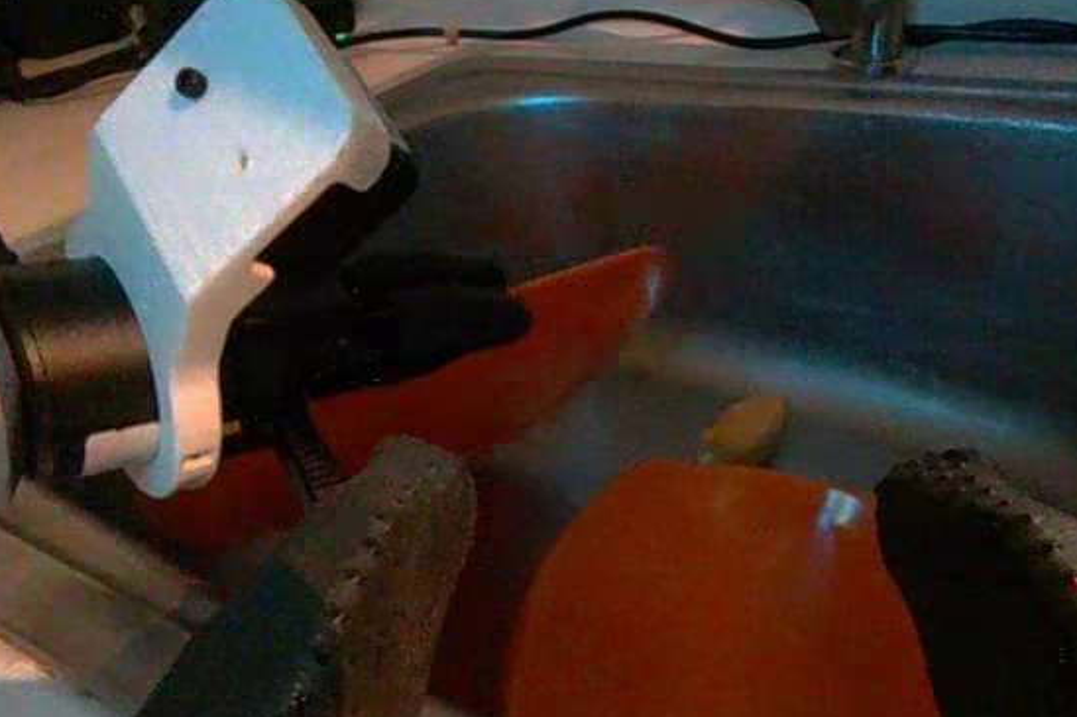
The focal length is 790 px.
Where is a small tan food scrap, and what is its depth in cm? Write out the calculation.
Location: (743, 425)
Edge pixels: (708, 427), (784, 432)
Size in the image = sqrt((784 - 708)^2 + (432 - 427)^2) = 76 px
Real size ≈ 4.5 cm
Distance from the camera = focal length * real size / size in the image = 790 * 4.5 / 76 = 46.8 cm
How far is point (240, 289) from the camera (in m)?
0.141
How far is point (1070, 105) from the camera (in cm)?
36.0
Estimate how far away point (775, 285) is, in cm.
46.5
